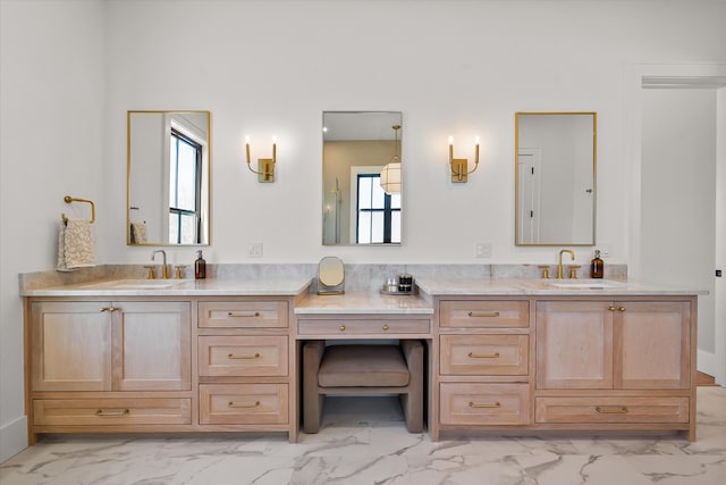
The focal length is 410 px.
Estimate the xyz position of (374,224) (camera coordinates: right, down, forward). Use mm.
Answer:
(81, -123, 2807)

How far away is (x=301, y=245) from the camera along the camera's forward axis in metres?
2.82

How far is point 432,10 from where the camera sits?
9.17 feet

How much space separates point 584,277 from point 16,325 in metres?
3.35

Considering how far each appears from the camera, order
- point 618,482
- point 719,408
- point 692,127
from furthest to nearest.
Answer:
point 692,127, point 719,408, point 618,482

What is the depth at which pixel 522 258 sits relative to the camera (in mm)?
2826

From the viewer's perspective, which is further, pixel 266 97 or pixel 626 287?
pixel 266 97

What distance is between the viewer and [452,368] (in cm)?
224

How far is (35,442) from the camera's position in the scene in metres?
2.23

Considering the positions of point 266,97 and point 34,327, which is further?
point 266,97

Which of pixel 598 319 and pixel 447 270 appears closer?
pixel 598 319

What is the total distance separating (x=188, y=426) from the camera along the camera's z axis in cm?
222

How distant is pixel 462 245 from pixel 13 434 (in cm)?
272

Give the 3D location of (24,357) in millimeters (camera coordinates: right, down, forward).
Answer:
(-1776, 601, 2174)

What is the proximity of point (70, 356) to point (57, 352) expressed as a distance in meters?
0.07

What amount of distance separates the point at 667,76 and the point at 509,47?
42.4 inches

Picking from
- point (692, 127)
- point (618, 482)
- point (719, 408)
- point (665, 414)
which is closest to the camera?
point (618, 482)

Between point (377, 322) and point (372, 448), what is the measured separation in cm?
65

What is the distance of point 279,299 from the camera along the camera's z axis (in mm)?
2223

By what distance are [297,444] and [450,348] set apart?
0.97 metres

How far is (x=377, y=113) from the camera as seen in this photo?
9.16 feet

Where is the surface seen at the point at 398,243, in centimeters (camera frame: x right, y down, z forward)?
(24, 1, 281)

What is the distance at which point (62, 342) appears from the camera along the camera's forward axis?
220 cm
